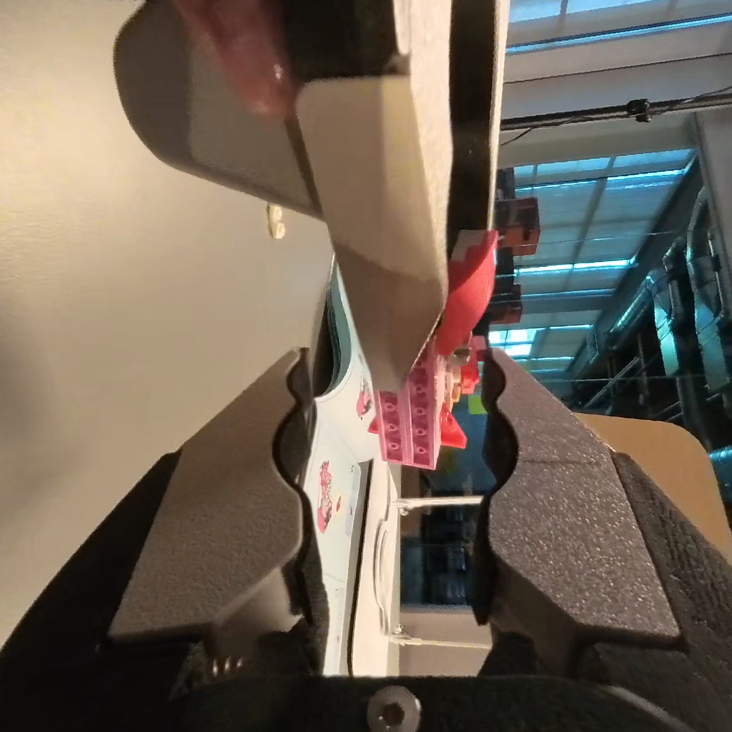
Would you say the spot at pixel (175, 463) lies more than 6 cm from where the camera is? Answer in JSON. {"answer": true}
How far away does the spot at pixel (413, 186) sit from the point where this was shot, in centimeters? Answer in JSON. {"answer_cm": 7.0}
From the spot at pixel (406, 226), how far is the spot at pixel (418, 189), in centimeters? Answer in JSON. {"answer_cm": 0.6}
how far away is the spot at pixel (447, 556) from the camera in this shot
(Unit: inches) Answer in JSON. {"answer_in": 165.2}
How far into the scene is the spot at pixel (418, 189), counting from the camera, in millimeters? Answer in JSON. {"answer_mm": 70}
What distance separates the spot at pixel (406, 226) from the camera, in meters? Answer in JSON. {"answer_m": 0.074}
